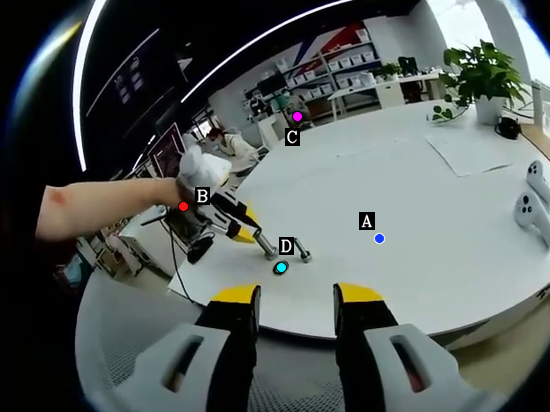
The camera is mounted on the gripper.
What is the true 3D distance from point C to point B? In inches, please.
173.3 inches
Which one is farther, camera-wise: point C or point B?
Point C
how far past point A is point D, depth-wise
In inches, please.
2.7 inches
